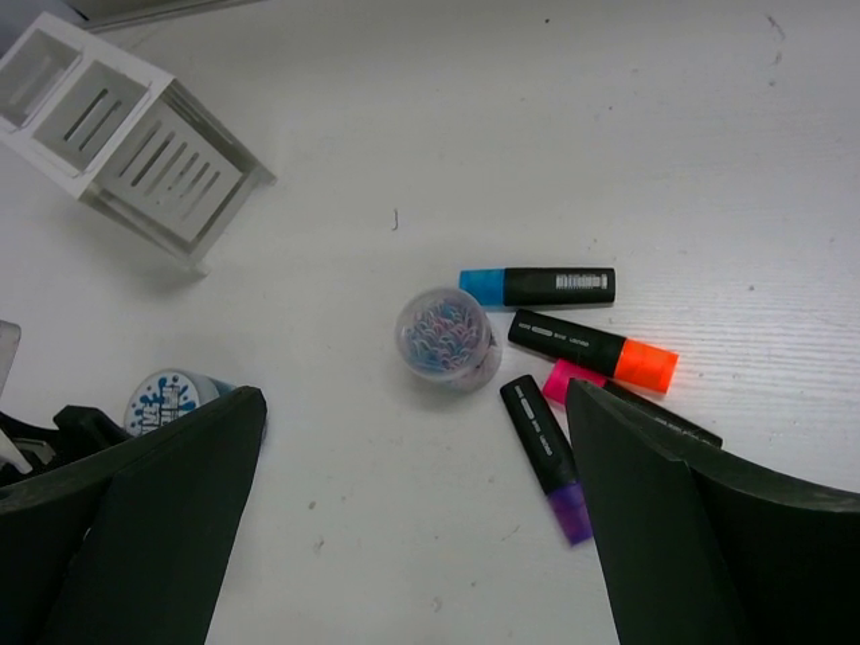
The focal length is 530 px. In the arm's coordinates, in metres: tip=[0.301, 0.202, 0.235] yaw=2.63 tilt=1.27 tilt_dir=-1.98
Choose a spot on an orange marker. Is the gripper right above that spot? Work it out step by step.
Orange marker: at (616, 356)
Where the gripper would land: (528, 473)
Gap right in the picture ≈ 0.062 m
Gap up in the picture ≈ 0.066 m
Picture right, in the arm's axes = (cos(yaw), sin(yaw)) = (cos(2.63), sin(2.63)) = (-0.872, 0.490)
Picture up, in the arm's axes = (-sin(yaw), cos(yaw)) = (-0.490, -0.872)
Move = gap right × picture right + gap up × picture up = 0.062 × (-0.872, 0.490) + 0.066 × (-0.490, -0.872) = (-0.086, -0.027) m
Target = tip + move = (0.301, 0.202) + (-0.086, -0.027) = (0.215, 0.175) m
Length of the move = √((-0.086)² + (-0.027)²) = 0.090 m
Lined up (within 0.02 m)? 0.090 ≥ 0.02, so no
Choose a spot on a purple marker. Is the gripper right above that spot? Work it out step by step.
Purple marker: at (544, 442)
Where the gripper would land: (528, 473)
Gap right in the picture ≈ 0.013 m
Gap up in the picture ≈ 0.016 m
Picture right, in the arm's axes = (cos(yaw), sin(yaw)) = (cos(2.63), sin(2.63)) = (-0.872, 0.490)
Picture up, in the arm's axes = (-sin(yaw), cos(yaw)) = (-0.490, -0.872)
Move = gap right × picture right + gap up × picture up = 0.013 × (-0.872, 0.490) + 0.016 × (-0.490, -0.872) = (-0.019, -0.008) m
Target = tip + move = (0.301, 0.202) + (-0.019, -0.008) = (0.282, 0.194) m
Length of the move = √((-0.019)² + (-0.008)²) = 0.021 m
Lined up (within 0.02 m)? 0.021 ≥ 0.02, so no
